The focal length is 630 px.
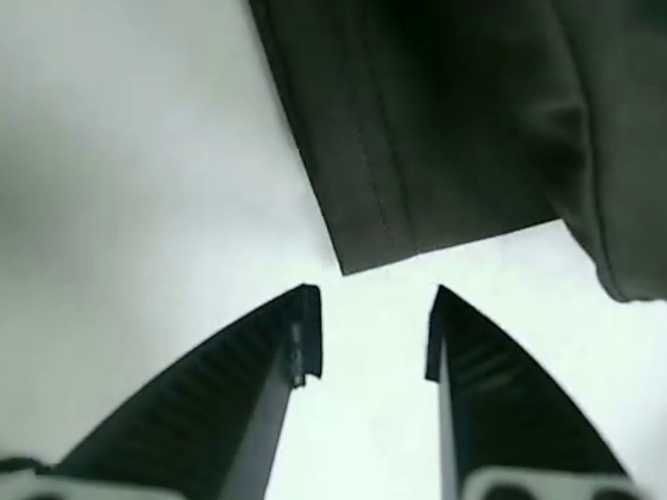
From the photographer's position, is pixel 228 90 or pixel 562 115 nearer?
pixel 562 115

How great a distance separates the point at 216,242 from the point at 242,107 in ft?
0.109

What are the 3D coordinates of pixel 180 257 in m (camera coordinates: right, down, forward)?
(-0.037, 0.002, 0.154)

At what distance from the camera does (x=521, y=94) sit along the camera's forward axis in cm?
12.1

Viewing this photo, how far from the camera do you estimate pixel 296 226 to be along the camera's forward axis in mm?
153

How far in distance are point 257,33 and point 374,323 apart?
7.6 cm

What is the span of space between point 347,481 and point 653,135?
12.2 cm

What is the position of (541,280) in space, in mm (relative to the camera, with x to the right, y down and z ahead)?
(53, 8, 161)

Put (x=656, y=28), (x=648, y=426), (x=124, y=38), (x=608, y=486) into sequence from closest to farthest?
1. (x=608, y=486)
2. (x=656, y=28)
3. (x=124, y=38)
4. (x=648, y=426)

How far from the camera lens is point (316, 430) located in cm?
17.3

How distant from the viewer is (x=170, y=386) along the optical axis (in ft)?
0.334

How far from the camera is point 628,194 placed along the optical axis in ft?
0.377

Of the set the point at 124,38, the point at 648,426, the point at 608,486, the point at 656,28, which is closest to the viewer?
the point at 608,486

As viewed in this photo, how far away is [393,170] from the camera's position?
14.9 centimetres

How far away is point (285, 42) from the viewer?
0.451 ft

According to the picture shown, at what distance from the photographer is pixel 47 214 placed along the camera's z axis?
0.489ft

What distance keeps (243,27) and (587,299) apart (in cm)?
10.9

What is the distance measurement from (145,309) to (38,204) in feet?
0.114

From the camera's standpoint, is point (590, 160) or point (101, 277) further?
point (101, 277)

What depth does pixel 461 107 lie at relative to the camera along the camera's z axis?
0.144 metres

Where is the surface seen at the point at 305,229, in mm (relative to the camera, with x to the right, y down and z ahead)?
(-7, -5, 154)

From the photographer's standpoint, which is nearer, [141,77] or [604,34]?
[604,34]
